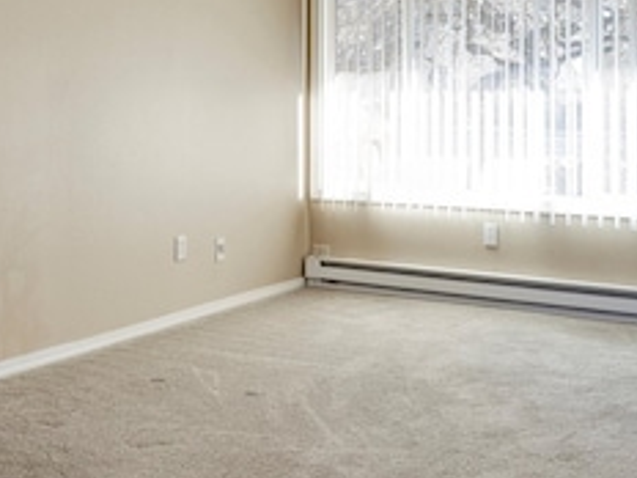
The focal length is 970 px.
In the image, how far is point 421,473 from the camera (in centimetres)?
295

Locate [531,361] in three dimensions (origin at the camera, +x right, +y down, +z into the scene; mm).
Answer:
(892, 499, 4149)

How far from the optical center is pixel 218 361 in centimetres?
419

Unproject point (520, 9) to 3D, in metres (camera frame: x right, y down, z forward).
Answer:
(1.06, -1.21, 4.98)

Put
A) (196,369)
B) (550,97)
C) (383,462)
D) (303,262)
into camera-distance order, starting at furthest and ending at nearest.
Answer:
1. (303,262)
2. (550,97)
3. (196,369)
4. (383,462)

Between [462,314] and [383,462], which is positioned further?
[462,314]

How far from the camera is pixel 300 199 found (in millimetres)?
5811

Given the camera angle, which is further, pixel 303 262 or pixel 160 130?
pixel 303 262

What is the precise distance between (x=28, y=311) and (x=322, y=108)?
2.26 m

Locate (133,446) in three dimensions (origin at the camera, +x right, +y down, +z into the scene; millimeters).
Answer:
(-587, 644, 3200)

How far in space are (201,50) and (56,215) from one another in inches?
49.0

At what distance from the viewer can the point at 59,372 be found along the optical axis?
13.3ft

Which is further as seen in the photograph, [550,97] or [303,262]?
[303,262]

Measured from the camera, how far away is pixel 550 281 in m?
5.05

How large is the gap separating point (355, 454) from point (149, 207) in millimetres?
2012

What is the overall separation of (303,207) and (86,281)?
1.77m

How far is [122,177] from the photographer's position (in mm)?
4527

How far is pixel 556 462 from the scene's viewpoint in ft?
9.93

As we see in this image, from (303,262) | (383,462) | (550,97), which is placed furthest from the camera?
(303,262)

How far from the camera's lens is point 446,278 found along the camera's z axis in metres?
5.34

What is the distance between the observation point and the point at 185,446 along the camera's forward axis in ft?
10.5

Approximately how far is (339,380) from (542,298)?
5.30ft

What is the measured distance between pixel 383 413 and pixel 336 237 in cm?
237
